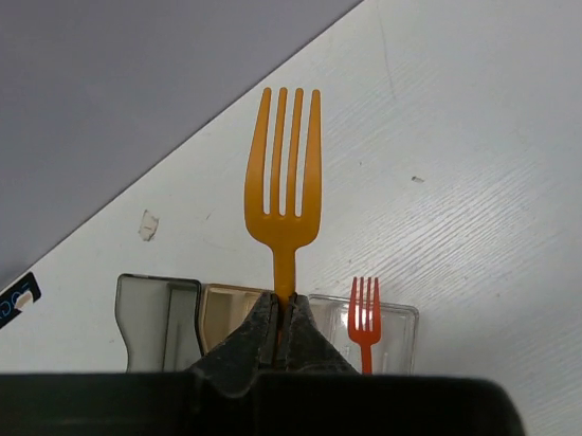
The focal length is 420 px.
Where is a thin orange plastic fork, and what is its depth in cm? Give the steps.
Position in the image: (364, 330)
Endpoints: (348, 325), (380, 325)
Size in pixels = 380 - 348 = 32 px
True size ≈ 2.2 cm
Distance = focal length · true size / size in pixels = 420 · 2.2 / 32 = 28.9 cm
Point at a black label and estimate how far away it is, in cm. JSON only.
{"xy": [23, 293], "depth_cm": 46.4}
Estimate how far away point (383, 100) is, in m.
0.364
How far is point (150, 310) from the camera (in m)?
0.388
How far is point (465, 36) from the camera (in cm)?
34.9
